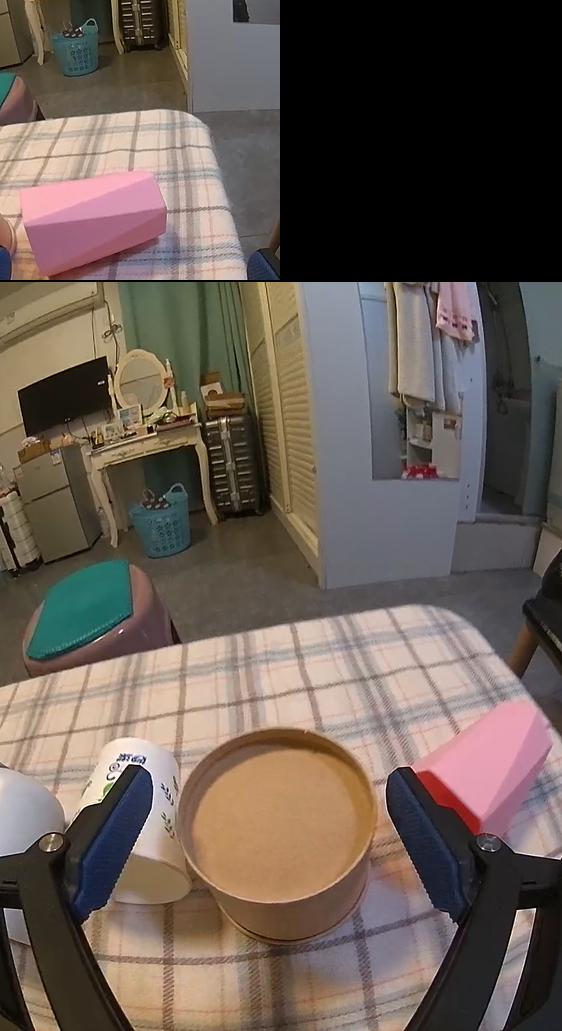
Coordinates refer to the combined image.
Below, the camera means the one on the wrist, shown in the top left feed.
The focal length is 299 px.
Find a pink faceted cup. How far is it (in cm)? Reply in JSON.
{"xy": [94, 220], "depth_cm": 18.8}
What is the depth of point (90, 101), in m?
1.680
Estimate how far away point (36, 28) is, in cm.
225.8
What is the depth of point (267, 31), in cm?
114.1
